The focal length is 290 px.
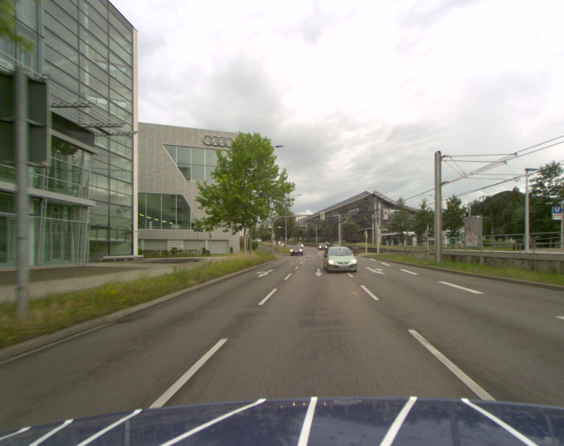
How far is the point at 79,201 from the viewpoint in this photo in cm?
2047

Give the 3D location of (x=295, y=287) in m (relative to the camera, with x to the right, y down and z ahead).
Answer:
(0.62, 2.68, 11.98)

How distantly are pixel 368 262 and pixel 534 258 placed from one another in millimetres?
13135

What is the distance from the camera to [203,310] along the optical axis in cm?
834

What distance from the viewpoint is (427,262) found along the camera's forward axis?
758 inches

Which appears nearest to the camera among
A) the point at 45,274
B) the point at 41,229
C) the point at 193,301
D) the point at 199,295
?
the point at 193,301

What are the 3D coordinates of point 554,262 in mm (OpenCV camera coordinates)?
(11380, 1597, 10895)

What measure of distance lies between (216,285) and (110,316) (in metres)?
6.45

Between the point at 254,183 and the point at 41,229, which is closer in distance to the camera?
the point at 41,229

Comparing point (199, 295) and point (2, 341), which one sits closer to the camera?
point (2, 341)

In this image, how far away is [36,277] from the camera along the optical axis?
13.8m

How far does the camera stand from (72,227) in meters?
21.4

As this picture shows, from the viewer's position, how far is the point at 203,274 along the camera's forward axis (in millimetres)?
13864

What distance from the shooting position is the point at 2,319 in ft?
19.8

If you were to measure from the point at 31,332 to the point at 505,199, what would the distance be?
5699cm

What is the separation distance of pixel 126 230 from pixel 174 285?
2135 cm

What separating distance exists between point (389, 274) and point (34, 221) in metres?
20.3

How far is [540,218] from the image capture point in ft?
109

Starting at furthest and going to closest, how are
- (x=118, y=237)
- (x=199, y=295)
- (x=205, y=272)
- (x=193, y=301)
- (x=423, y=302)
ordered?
(x=118, y=237)
(x=205, y=272)
(x=199, y=295)
(x=193, y=301)
(x=423, y=302)

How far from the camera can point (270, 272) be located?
1844 centimetres

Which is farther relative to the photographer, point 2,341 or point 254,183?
point 254,183

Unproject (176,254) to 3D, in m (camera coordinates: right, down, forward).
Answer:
(-12.81, 4.08, 37.94)

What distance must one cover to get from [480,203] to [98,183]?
56.0 metres
